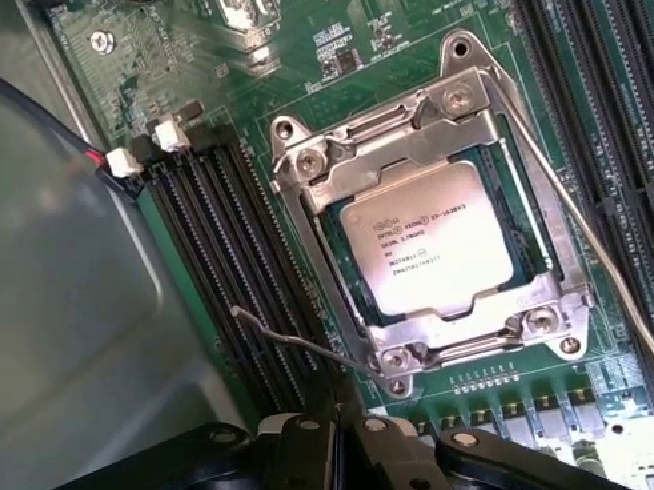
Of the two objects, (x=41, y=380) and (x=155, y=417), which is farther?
(x=155, y=417)

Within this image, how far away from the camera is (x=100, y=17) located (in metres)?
0.171

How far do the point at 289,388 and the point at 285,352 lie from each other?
0.015 m

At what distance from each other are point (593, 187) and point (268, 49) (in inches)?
4.04

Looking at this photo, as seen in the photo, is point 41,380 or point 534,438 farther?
point 534,438

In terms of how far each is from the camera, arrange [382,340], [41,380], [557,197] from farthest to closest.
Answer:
1. [382,340]
2. [557,197]
3. [41,380]

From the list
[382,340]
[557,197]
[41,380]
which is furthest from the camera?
[382,340]

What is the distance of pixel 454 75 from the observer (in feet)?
0.483

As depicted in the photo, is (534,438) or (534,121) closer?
(534,121)

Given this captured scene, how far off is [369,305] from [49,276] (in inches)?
3.86

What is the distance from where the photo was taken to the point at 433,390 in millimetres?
182

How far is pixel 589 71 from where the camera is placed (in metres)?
0.141

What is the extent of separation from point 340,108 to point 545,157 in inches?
2.37

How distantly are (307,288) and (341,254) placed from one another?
0.019 metres

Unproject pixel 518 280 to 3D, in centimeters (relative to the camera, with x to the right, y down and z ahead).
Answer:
(5.6, 1.0, 15.8)

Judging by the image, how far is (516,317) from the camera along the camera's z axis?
162mm

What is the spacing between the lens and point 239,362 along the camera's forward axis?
0.196 m

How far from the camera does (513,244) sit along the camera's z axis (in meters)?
0.156

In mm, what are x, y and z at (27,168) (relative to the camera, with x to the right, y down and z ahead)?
(-90, -23, 150)

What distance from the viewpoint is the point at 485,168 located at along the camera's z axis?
0.152 metres

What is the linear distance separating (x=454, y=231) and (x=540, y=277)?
28mm

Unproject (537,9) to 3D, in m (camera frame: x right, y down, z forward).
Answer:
(0.054, -0.061, 0.138)

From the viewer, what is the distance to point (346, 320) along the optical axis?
0.588ft
